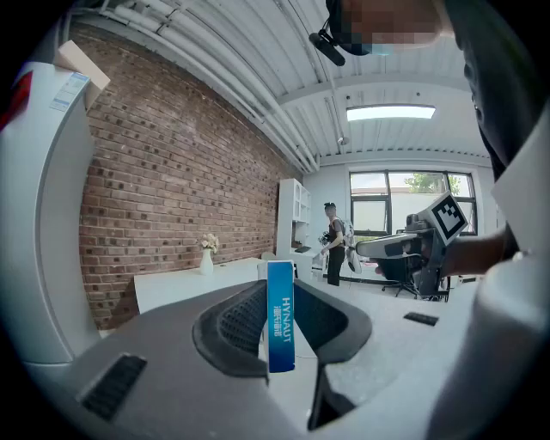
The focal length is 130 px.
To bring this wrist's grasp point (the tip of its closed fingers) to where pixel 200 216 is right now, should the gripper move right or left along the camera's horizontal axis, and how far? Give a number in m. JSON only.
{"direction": "left", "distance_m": 0.666}

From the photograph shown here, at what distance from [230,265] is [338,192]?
2.609 meters

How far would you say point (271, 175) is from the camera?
1.955m

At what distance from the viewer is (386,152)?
2174 mm

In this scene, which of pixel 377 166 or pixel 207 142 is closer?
pixel 207 142

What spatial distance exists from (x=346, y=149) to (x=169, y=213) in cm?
325.4

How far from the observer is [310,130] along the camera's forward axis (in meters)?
2.045

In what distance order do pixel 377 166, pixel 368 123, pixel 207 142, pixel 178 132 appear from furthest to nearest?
pixel 377 166 > pixel 368 123 > pixel 207 142 > pixel 178 132

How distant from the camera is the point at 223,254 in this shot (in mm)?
1226

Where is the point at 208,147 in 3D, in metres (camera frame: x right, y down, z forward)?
(-0.638, -0.655, 1.026)

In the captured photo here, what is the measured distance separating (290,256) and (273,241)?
0.377m

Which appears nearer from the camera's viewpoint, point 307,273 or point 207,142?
point 207,142

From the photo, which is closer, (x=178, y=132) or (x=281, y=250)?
(x=178, y=132)

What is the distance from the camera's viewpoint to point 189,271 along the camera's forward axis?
870 mm

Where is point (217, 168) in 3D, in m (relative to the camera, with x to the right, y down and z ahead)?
(-0.576, -0.485, 1.141)

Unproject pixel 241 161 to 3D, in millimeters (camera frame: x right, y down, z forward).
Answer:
(-422, -661, 1398)

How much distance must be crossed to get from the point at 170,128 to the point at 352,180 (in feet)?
11.149

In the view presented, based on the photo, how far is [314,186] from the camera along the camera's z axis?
2948mm

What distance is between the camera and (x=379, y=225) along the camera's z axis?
2.543 m

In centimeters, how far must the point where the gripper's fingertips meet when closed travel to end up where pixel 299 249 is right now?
198.2

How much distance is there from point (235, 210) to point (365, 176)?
3.035 m

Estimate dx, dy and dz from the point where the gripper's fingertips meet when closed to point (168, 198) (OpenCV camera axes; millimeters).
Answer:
(-803, -201, 670)

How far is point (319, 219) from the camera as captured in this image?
2.813m

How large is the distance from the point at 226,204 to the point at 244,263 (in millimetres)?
624

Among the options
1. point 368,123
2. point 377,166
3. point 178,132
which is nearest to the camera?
point 178,132

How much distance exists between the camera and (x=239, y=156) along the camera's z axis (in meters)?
1.365

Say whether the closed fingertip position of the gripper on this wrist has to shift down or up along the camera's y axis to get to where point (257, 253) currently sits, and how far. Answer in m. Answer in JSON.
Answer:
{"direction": "down", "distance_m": 0.414}
